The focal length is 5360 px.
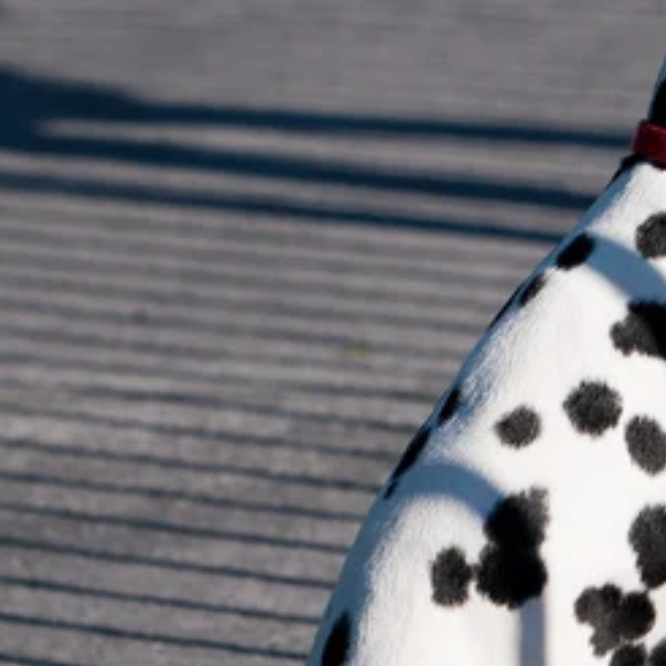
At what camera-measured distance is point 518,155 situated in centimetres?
2029

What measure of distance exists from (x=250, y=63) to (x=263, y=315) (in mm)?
7187

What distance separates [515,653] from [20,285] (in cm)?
1026

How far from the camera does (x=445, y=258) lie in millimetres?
17694

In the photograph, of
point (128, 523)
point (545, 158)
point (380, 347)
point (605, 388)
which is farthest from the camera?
point (545, 158)

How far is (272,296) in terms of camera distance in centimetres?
1718

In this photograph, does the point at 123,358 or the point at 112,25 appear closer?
the point at 123,358

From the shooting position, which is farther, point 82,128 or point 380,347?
point 82,128

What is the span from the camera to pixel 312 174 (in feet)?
65.9

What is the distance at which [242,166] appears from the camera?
66.9 ft

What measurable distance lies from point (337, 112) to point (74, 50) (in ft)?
10.0

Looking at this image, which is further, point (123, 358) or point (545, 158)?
point (545, 158)

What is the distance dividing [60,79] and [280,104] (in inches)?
58.8

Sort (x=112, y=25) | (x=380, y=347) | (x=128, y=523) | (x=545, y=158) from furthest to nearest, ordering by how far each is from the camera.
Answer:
(x=112, y=25), (x=545, y=158), (x=380, y=347), (x=128, y=523)

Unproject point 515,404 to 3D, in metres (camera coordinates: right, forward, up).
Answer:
(0.26, 7.73, -0.10)

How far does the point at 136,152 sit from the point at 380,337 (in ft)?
16.0

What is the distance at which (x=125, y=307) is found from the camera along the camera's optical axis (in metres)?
17.2

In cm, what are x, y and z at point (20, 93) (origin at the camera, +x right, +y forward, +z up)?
(-135, 2319, 103)

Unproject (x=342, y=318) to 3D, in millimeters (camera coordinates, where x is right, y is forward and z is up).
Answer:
(29, 16678, 46)

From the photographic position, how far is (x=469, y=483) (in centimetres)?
766

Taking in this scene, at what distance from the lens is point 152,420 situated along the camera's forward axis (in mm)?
15077

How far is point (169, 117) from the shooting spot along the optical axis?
72.1ft

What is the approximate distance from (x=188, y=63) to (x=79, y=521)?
408 inches
